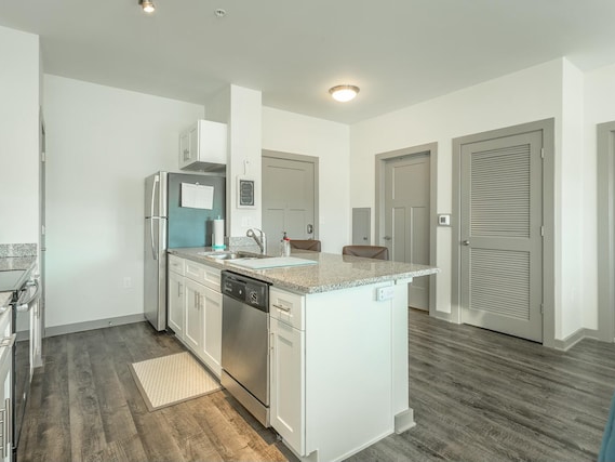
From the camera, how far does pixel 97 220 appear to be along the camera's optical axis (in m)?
3.72

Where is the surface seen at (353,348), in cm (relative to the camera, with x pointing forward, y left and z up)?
(176, -24, -60)

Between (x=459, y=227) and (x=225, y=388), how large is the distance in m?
2.97

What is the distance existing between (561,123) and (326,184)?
9.32ft

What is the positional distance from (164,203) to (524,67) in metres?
3.74

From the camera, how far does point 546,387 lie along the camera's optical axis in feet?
7.94

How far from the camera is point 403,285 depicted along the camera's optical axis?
79.1 inches

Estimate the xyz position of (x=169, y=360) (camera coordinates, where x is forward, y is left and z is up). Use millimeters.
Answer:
(2875, 1144, -1073)

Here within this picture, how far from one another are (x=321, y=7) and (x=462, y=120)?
87.7 inches

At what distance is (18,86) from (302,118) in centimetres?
307

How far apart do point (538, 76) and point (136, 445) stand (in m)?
4.27

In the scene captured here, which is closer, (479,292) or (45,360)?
(45,360)

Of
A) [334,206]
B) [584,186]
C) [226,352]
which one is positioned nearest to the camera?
[226,352]

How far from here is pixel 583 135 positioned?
11.2 feet

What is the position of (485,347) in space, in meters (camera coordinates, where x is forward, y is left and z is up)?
(3.19, -1.64, -1.07)

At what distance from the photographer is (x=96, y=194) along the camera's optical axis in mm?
3717

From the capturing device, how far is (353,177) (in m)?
5.25

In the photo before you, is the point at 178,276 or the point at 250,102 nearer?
the point at 178,276

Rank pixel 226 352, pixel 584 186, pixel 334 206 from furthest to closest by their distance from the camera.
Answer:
1. pixel 334 206
2. pixel 584 186
3. pixel 226 352

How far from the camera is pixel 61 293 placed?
3528 mm

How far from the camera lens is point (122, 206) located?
386 centimetres

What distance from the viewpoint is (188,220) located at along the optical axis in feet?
11.8

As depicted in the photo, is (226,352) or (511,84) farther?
(511,84)
